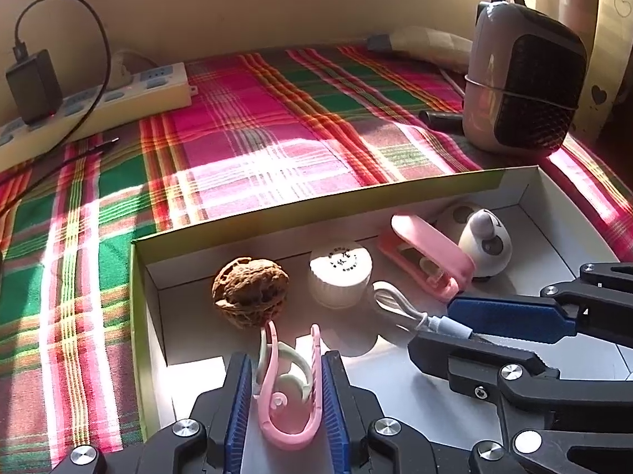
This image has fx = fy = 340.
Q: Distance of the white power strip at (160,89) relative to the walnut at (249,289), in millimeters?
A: About 236 mm.
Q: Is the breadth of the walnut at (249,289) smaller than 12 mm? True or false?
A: False.
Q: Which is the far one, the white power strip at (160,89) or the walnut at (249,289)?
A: The white power strip.
